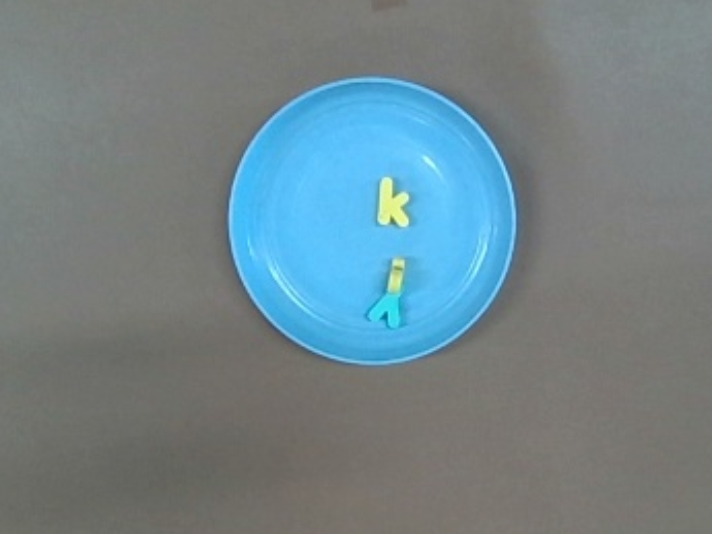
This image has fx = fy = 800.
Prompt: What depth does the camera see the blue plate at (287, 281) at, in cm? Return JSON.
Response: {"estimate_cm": 57.9}

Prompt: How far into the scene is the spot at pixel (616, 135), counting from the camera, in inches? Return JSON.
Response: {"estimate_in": 21.8}

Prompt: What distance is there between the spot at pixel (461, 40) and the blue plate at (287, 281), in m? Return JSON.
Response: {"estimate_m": 0.208}

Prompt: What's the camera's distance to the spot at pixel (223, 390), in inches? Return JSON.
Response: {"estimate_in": 23.7}

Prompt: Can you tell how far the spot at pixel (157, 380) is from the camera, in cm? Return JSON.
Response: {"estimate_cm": 60.5}

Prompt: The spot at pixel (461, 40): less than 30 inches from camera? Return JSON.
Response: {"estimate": true}

